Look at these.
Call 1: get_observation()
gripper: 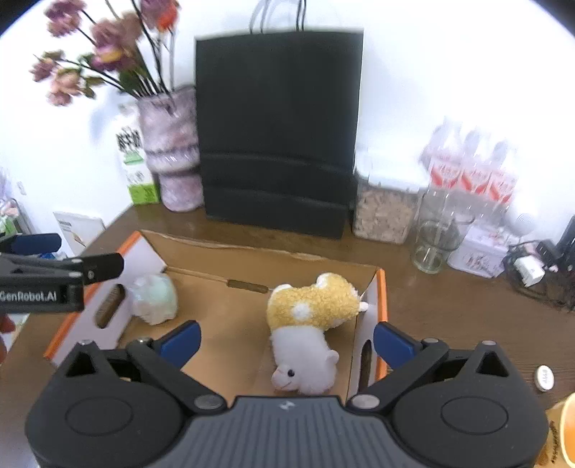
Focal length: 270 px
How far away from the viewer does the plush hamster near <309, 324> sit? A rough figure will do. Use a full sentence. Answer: The plush hamster near <309, 324> has a depth from the camera of 264mm.
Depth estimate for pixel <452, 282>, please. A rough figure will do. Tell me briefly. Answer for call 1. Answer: The z-distance from the camera to pixel <452, 282> is 371mm.
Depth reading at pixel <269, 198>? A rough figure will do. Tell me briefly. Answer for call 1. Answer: Pixel <269, 198> appears at a camera distance of 433mm.
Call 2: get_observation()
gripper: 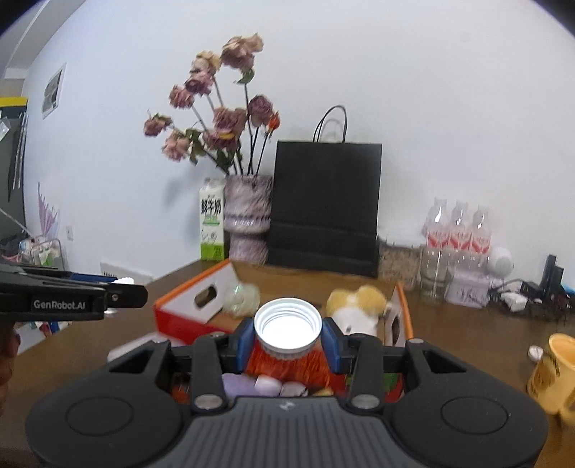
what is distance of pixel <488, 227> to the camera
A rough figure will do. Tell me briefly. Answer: In this image, the depth of pixel <488, 227> is roughly 536mm.
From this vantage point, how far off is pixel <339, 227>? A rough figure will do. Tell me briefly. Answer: Measured from the camera, pixel <339, 227> is 597mm away.
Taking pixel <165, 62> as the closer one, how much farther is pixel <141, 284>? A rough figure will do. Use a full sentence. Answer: From the camera, pixel <141, 284> is more distant than pixel <165, 62> by 294mm.
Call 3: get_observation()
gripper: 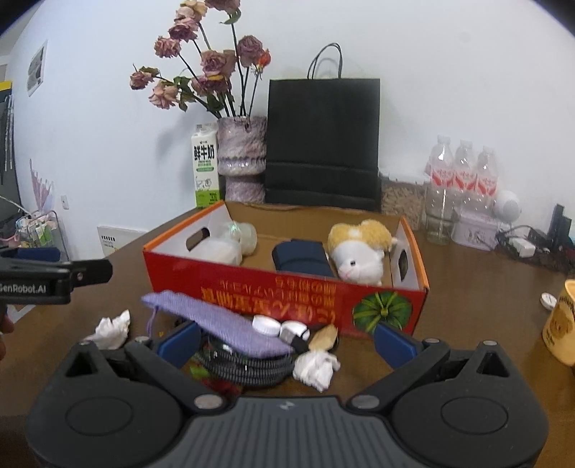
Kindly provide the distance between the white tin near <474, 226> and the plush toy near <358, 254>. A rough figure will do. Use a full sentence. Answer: The direct distance between the white tin near <474, 226> and the plush toy near <358, 254> works out to 339mm.
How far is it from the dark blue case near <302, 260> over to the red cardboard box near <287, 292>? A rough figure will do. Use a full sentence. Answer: distance from the dark blue case near <302, 260> to the red cardboard box near <287, 292> is roughly 79mm
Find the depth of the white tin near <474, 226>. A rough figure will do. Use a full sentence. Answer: Judging by eye, the white tin near <474, 226> is 473mm from the camera.
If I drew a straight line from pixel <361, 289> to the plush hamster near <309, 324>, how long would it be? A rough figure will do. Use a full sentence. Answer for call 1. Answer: Pixel <361, 289> and the plush hamster near <309, 324> sit about 90mm from each other.
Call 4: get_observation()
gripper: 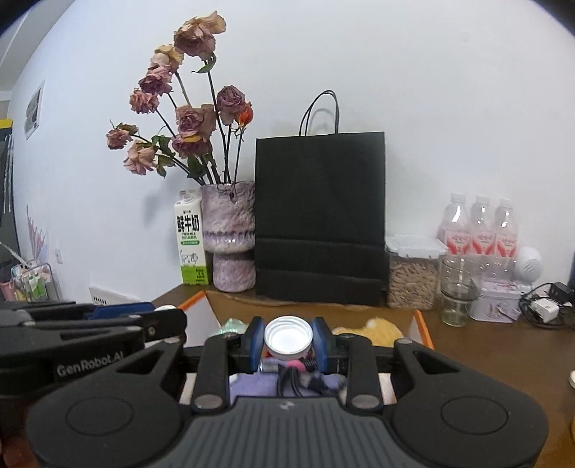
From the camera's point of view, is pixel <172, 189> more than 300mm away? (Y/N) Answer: Y
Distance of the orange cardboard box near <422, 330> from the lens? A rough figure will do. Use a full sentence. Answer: Relative to the camera, the orange cardboard box near <422, 330> sits at a depth of 286mm.
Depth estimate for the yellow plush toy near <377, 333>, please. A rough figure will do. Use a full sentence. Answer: From the lens, the yellow plush toy near <377, 333> is about 308mm away.
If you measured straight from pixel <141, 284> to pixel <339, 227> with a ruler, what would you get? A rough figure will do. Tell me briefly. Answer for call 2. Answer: Between pixel <141, 284> and pixel <339, 227>, the distance is 886mm.
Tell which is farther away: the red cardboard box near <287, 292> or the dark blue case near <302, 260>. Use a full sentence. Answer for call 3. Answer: Comparing the red cardboard box near <287, 292> with the dark blue case near <302, 260>, the object at greater depth is the dark blue case.
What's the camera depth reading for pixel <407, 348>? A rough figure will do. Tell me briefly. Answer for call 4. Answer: Pixel <407, 348> sits 83mm from the camera.
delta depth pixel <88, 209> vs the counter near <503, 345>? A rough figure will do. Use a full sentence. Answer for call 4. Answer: Relative to the counter near <503, 345>, pixel <88, 209> is further back by 585mm.
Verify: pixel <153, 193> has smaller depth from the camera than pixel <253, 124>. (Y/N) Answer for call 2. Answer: N
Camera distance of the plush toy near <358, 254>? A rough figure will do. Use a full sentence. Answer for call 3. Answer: The camera sees the plush toy near <358, 254> at a depth of 350mm.
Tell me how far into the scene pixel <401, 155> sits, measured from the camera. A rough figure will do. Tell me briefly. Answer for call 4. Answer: The z-distance from the camera to pixel <401, 155> is 503mm.
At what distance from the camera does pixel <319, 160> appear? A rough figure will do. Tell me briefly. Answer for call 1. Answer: The depth of pixel <319, 160> is 368mm.
